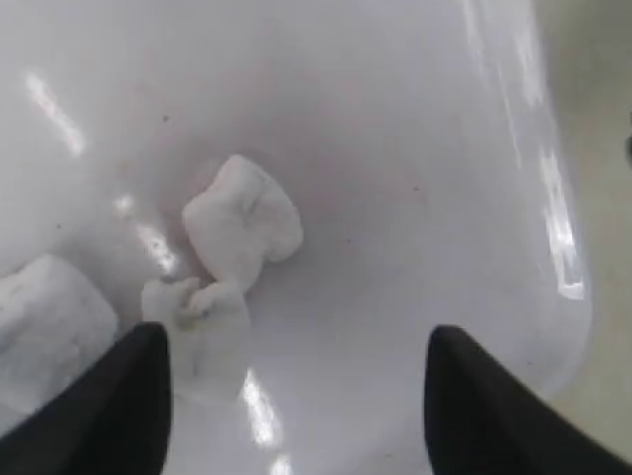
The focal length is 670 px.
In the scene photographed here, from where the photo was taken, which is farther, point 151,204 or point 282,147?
point 282,147

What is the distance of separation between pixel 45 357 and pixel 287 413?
0.07 m

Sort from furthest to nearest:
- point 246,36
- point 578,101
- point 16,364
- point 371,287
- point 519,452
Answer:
point 578,101, point 371,287, point 246,36, point 16,364, point 519,452

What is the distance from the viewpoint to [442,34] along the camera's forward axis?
0.731 feet

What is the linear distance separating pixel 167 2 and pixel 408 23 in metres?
0.09

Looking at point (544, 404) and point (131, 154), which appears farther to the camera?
point (131, 154)

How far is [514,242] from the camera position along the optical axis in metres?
0.24

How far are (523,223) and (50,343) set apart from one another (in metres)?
0.17

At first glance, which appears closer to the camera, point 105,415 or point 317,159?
point 105,415

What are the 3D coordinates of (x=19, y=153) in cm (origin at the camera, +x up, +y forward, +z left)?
(1.8, 13.7, 6.2)

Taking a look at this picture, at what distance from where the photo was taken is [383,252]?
0.20 metres

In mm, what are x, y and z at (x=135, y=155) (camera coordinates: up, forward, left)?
(19, 153, 42)

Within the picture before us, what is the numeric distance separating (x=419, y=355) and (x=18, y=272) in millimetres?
123

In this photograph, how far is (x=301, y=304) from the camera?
18.3cm

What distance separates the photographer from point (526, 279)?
0.25 metres

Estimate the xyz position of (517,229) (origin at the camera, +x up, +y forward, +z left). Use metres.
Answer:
(0.003, 0.244, -0.072)

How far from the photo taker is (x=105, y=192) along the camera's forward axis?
0.487ft

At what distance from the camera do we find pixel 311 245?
18.6 centimetres

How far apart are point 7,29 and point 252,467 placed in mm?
117

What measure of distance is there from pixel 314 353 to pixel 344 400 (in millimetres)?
18

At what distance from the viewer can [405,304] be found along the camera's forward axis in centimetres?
20.8

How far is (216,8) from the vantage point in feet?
0.55

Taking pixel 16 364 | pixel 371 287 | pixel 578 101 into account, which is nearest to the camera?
pixel 16 364
